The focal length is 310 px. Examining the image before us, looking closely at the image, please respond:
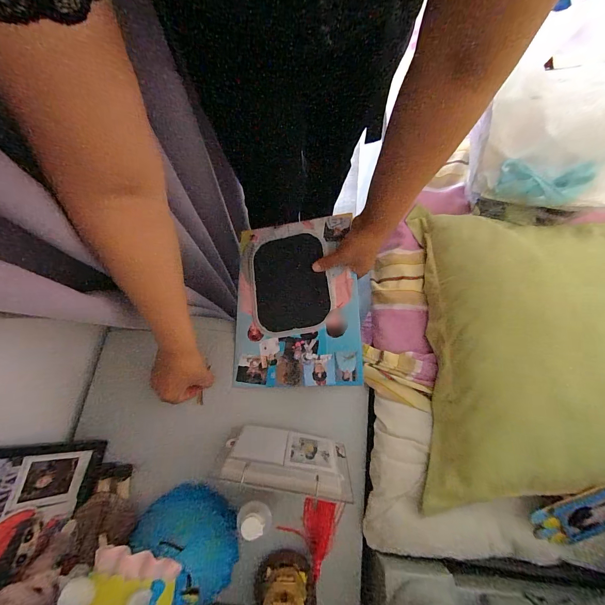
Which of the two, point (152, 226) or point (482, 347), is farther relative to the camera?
point (482, 347)

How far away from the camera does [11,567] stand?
1.174 feet

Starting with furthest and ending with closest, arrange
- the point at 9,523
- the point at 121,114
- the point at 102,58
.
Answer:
the point at 9,523, the point at 121,114, the point at 102,58

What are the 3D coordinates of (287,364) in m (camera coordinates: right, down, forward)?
(-0.022, 0.094, 0.469)

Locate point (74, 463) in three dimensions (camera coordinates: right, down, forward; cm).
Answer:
(-30.9, 21.9, 42.2)

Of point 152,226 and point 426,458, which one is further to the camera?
point 426,458

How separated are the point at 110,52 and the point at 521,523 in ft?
2.07

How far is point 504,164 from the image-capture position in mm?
445

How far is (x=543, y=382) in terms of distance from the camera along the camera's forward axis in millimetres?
342

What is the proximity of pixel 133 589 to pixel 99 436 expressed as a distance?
24.6 cm

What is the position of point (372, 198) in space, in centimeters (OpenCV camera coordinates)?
(9.0, -13.3, 40.0)

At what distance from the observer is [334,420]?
50.1 centimetres

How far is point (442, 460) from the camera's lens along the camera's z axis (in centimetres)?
38.0

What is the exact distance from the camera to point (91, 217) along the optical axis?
0.29 m

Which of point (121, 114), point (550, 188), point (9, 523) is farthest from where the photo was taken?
point (550, 188)

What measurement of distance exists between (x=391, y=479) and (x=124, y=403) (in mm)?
408

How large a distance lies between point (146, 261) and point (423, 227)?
1.373 ft

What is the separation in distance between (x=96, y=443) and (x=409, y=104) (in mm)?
593

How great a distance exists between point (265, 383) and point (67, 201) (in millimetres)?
327

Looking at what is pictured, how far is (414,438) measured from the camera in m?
0.42

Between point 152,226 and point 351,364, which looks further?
point 351,364

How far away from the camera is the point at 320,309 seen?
0.48 metres

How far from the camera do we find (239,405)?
0.54 metres
